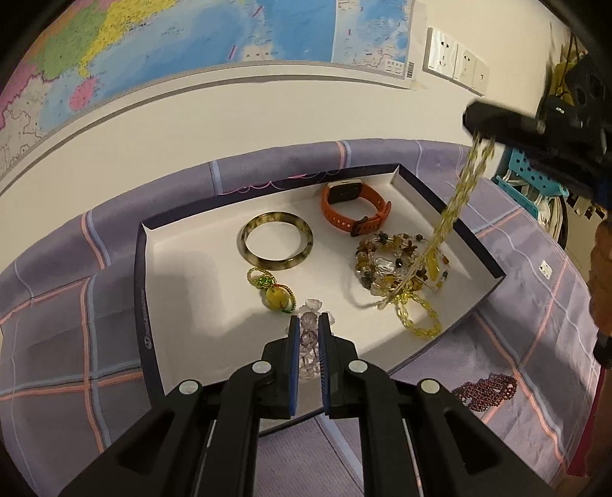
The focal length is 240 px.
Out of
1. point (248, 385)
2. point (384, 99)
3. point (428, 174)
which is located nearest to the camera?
point (248, 385)

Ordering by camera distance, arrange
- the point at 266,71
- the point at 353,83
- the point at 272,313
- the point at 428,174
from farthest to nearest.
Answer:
the point at 428,174, the point at 353,83, the point at 266,71, the point at 272,313

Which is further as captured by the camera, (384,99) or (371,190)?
(384,99)

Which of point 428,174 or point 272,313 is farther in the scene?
point 428,174

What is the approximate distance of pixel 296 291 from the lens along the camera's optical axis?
177mm

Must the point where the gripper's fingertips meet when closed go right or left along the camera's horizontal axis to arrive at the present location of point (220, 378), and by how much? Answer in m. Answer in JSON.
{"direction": "left", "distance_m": 0.056}

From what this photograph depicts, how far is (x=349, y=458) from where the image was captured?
0.11m

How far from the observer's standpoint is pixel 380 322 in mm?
167

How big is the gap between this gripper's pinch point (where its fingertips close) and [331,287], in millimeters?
58

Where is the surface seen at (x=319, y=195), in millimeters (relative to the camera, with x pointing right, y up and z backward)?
(14, 72, -240)

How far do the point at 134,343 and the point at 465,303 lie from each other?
28.7 cm

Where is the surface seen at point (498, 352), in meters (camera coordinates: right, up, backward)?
(0.177, -0.081, -0.149)

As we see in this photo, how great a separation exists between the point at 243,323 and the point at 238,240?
0.253 ft

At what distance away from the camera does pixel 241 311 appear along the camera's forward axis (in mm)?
163

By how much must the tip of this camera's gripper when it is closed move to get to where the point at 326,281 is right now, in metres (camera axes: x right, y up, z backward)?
(0.016, 0.021, -0.054)

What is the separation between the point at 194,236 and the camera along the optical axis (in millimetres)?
199

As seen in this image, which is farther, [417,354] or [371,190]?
[371,190]

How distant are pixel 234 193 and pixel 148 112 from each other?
5.35 inches

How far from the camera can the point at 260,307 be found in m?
0.17

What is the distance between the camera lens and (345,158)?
0.958 feet

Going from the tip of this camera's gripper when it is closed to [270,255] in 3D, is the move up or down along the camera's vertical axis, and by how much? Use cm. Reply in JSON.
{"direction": "up", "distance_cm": 4.1}

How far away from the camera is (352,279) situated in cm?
18.8

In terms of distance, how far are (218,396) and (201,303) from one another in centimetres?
10.9

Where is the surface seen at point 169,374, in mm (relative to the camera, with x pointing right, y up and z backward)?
(-91, -73, -123)

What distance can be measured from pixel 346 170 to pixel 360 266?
0.374 ft

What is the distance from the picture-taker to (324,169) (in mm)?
287

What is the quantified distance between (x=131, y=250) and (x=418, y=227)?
317mm
